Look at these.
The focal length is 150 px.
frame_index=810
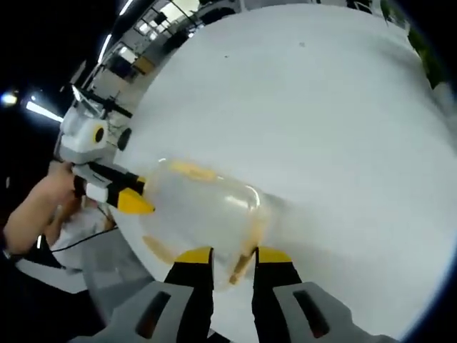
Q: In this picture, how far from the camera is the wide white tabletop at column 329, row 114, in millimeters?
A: 172 millimetres
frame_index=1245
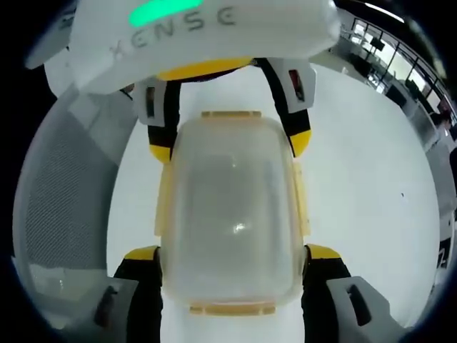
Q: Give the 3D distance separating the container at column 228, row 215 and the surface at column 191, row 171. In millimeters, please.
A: 38 millimetres
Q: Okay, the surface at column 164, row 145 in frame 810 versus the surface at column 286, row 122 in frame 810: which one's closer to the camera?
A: the surface at column 286, row 122 in frame 810
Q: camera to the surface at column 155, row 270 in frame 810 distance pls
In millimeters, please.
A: 255 millimetres
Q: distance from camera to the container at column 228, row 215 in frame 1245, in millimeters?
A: 89 millimetres
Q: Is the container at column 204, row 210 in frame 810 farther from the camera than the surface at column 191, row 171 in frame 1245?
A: yes
